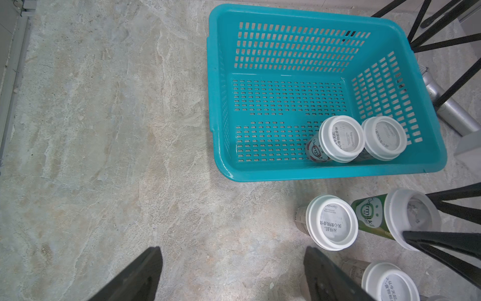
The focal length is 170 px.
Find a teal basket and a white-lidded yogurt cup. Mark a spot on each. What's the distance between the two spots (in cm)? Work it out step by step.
Teal basket: at (299, 67), depth ≈ 35.2 cm
White-lidded yogurt cup: at (326, 220), depth ≈ 23.9 cm
Difference in the image plane ≈ 25.9 cm
Depth difference = 35.2 − 23.9 = 11.3 cm
Distance = √(difference in the image plane² + depth difference²) = √(25.9² + 11.3²) = 28.3 cm
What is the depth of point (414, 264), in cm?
30.8
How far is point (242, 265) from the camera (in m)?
0.270
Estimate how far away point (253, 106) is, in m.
0.339
